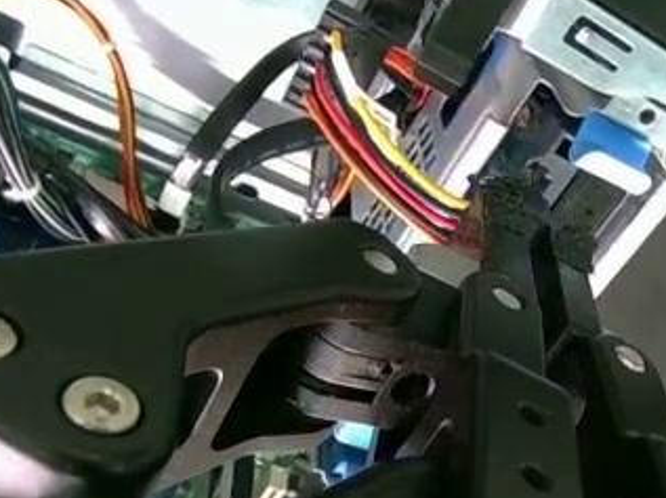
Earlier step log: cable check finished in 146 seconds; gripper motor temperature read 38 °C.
Given 40mm, is point (118, 368) nearer the camera than that? Write 1 for yes and 0 for no. Answer: 0
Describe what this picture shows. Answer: A black mechanical gripper reaches into an electronic device with colourful wires, metal brackets and green circuit board parts.
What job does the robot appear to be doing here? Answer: It seems to be working on the cables inside a computer or similar electronic device.
How far is point (103, 80) from me, looking through this camera? Reply in plain English. Answer: 321mm, roughly.
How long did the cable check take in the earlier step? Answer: The cable check took 146 seconds.
If I'm looking through this camera, how far away is point (89, 78)? Reply in plain English. Answer: I'd say 320mm.
For this image, is the camera closer to the spot seen at (467, 227) or not, when compared with point (490, 379)? Write 1 for yes and 0 for no. Answer: 0
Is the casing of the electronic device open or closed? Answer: It is open, with the wiring inside exposed.
